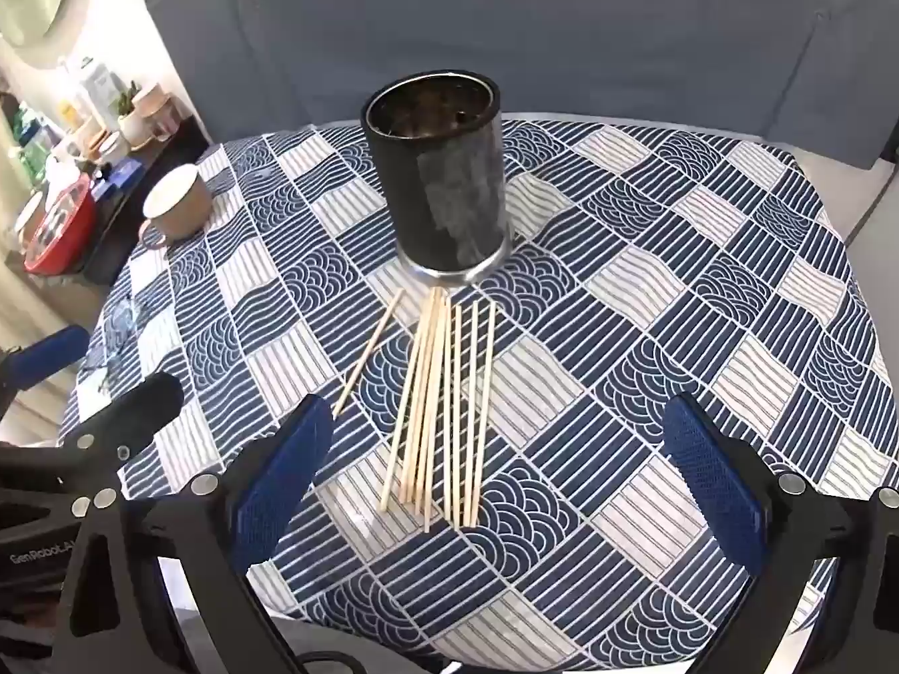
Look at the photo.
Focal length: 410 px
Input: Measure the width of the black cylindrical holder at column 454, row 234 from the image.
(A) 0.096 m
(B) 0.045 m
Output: (A)
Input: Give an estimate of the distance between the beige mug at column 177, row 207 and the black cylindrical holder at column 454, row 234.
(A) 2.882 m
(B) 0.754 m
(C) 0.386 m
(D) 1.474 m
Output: (C)
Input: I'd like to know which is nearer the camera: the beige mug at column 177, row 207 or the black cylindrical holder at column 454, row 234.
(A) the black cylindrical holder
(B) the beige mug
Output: (A)
